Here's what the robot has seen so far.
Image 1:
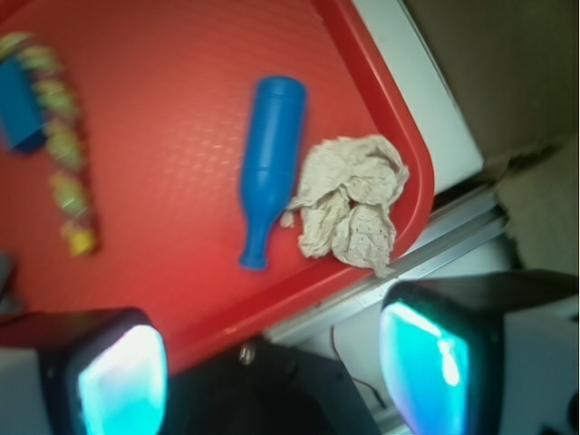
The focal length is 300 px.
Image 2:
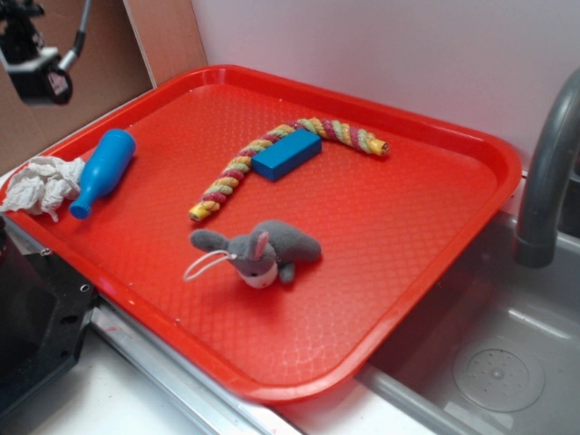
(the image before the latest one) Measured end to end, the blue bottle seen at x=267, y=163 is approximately 10.9 centimetres.
